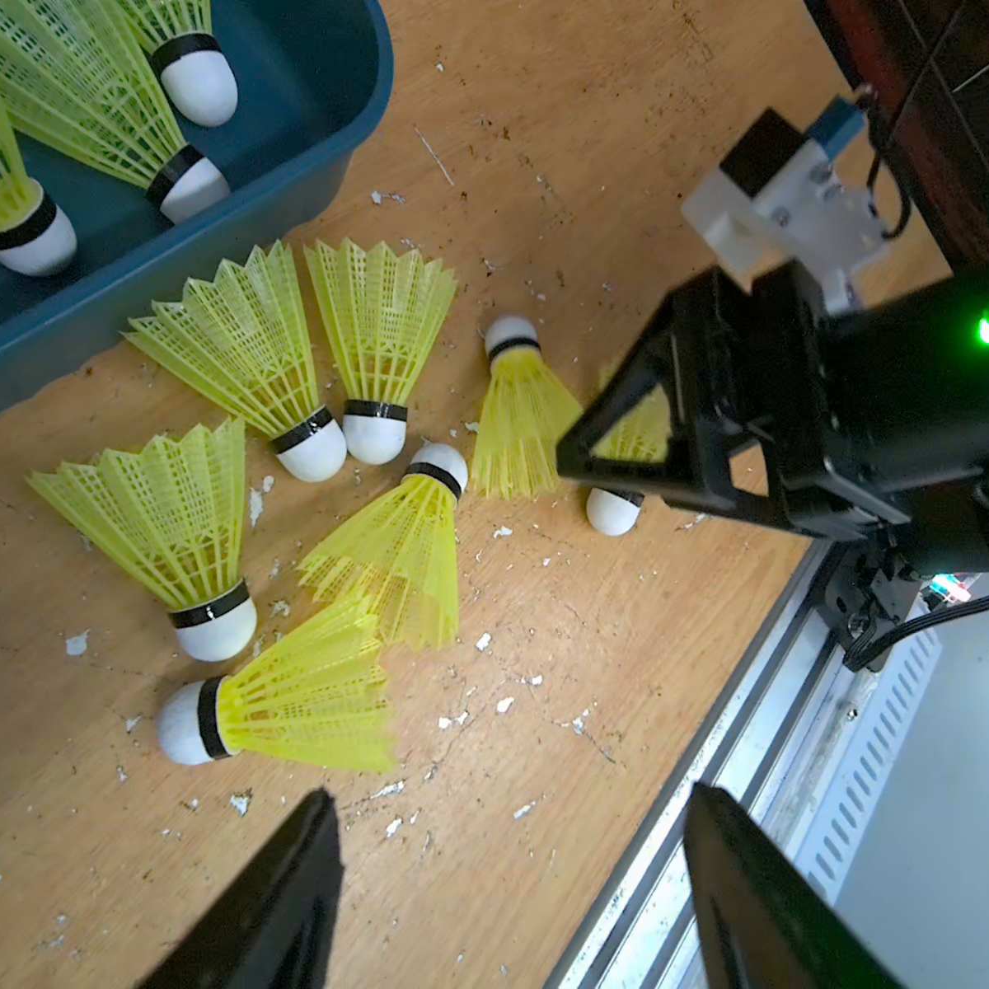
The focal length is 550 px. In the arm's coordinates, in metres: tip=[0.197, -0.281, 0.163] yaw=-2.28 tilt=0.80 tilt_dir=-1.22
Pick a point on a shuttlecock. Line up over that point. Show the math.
Shuttlecock: at (152, 503)
Spot straight below the gripper: (350, 711)
Offset right in the image ≈ -0.068 m
Offset up in the image ≈ 0.065 m
Image right, in the arm's axes = (cos(yaw), sin(yaw)) = (cos(-2.28), sin(-2.28)) = (-0.651, -0.759)
Image up, in the arm's axes = (-sin(yaw), cos(yaw)) = (0.759, -0.651)
Move = offset right × image right + offset up × image up = -0.068 × (-0.651, -0.759) + 0.065 × (0.759, -0.651) = (0.094, 0.009) m
New position = tip + move = (0.197, -0.281) + (0.094, 0.009) = (0.291, -0.272) m
Distance to move = √(0.094² + 0.009²) = 0.094 m
Lined up already (within 0.02 m)? 0.094 ≥ 0.02, so no
